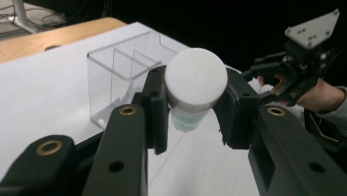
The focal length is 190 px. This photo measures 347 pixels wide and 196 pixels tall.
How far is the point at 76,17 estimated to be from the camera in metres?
1.64

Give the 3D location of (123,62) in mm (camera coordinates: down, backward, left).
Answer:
(-49, -266, 69)

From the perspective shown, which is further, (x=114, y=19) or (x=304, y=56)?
(x=114, y=19)

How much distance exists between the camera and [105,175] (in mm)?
50

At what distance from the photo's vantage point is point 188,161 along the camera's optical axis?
10.04 inches

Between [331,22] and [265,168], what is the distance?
29.6cm

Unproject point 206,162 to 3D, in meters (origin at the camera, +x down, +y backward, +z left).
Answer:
(0.090, -0.261, -0.045)

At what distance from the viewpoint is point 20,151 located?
212mm

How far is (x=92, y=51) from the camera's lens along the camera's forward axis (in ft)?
0.71

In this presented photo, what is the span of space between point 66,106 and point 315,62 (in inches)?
14.97

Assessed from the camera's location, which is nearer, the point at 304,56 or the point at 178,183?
the point at 178,183

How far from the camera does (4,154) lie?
0.21m

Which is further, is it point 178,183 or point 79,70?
point 79,70

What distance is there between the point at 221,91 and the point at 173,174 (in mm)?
176

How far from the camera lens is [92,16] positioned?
1596 mm

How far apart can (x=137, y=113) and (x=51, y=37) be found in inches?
18.30

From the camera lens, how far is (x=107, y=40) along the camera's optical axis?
0.45 meters
